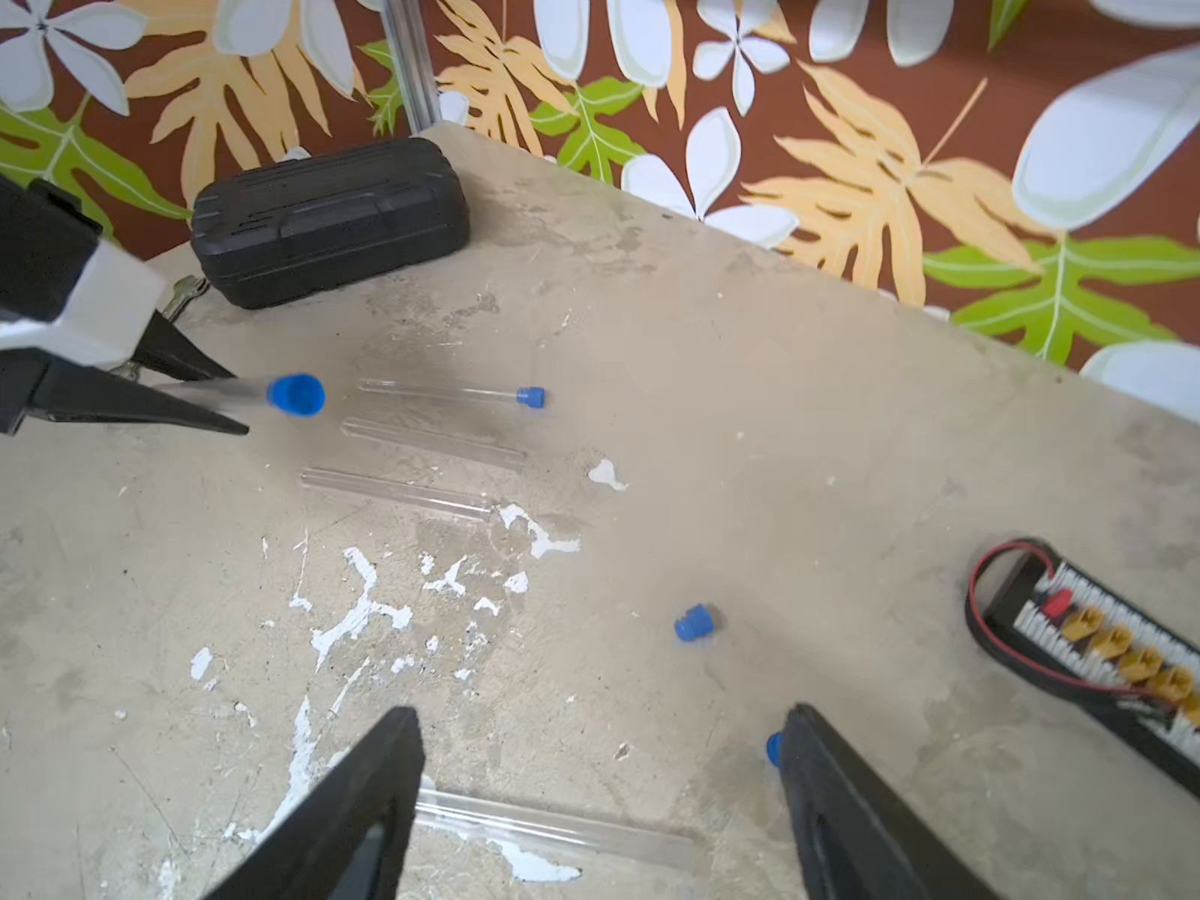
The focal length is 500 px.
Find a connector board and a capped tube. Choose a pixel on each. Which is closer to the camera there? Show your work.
Connector board: at (1158, 700), depth ≈ 25.8 cm
Capped tube: at (448, 394), depth ≈ 42.4 cm
Compare the depths: 25.8 < 42.4
Closer: connector board
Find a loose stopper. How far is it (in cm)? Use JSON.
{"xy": [694, 625], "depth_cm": 29.5}
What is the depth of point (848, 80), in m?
0.425
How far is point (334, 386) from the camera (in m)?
0.433
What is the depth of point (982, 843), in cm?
24.4
